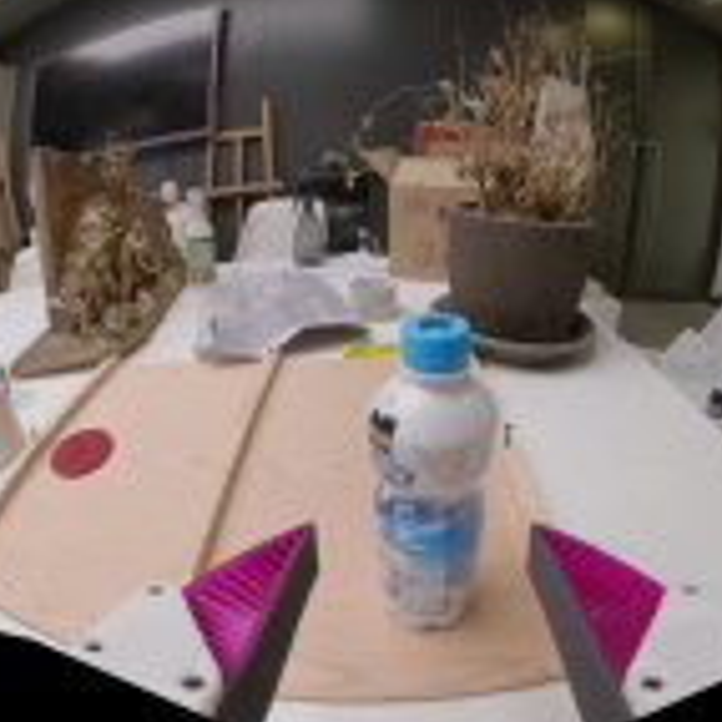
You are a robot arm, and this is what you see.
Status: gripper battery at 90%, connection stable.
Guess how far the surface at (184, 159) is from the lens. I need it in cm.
Somewhere near 234 cm.
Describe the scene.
A gripper with magenta and dark grey fingers faces a white bottle with a blue cap, standing on a light wooden board on a white table. Behind it are papers, a cardboard box, a dark pot of dried plants and a brown sculpted object. A dark wall with a large screen and a wooden easel are in the background.
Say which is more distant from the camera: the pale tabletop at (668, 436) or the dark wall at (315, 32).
The dark wall, I'd say.
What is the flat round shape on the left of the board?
A red circle.
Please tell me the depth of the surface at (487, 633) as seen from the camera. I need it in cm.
It's roughly 25 cm from the lens.
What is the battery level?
The gripper battery is at 90%.
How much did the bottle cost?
The photo can't show its price.
